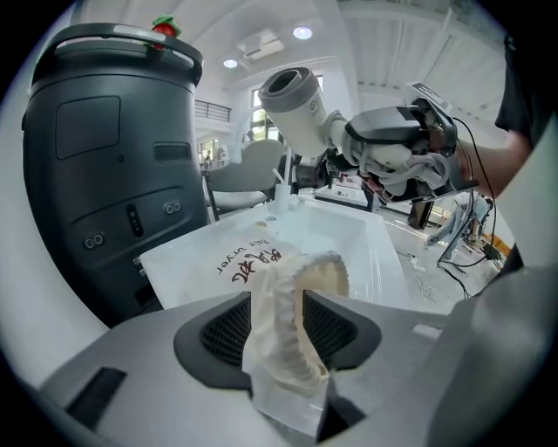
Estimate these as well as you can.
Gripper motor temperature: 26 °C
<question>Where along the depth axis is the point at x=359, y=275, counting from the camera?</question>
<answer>about 0.264 metres</answer>
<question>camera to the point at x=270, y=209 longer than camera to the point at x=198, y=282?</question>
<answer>yes</answer>
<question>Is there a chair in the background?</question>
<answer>Yes, there is</answer>
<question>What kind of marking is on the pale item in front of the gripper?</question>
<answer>Dark reddish printed writing</answer>
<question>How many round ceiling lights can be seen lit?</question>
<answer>Two round ceiling lights can be seen lit.</answer>
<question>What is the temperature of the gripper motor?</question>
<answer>26 °C</answer>
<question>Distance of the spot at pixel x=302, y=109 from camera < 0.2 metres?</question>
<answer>yes</answer>
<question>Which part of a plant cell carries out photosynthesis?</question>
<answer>The chloroplast</answer>
